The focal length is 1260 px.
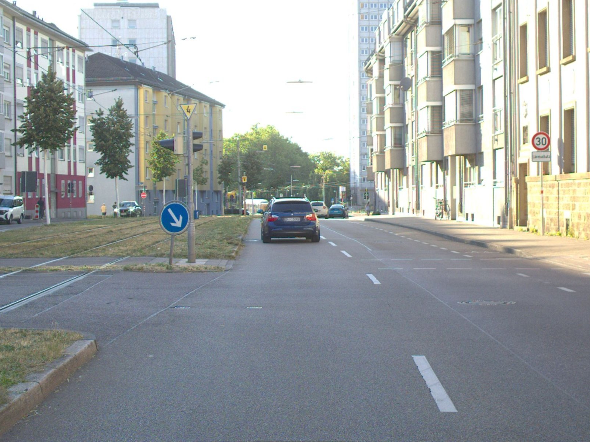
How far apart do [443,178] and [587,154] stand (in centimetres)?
3199

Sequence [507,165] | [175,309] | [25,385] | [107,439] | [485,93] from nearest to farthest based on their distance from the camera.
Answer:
[107,439] → [25,385] → [175,309] → [507,165] → [485,93]

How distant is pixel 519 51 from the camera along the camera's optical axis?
152ft

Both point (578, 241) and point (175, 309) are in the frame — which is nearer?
point (175, 309)

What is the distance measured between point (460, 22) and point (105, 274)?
34757 millimetres

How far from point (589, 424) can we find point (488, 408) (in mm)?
820

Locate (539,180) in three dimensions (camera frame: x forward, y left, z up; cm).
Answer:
(4279, -827, 135)

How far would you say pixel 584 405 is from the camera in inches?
367

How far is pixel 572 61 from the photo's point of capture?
1510 inches

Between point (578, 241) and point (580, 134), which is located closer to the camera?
point (578, 241)

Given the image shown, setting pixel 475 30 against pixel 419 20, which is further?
pixel 419 20

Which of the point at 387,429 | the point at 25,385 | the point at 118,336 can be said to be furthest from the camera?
the point at 118,336

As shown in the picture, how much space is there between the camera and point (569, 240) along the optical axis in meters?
35.4

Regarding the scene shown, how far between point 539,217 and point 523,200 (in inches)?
117

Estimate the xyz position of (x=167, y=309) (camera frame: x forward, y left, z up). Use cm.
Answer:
(1628, 165, -113)

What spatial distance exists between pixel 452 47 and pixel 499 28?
13084 millimetres

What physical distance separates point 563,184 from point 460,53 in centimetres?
1737

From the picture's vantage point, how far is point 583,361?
11532 millimetres

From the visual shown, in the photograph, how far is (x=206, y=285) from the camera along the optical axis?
20.5m

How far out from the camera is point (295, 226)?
38.5 m

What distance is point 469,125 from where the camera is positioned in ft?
176

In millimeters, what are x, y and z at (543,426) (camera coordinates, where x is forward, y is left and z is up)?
(8359, -1640, -1350)

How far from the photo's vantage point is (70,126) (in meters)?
60.6
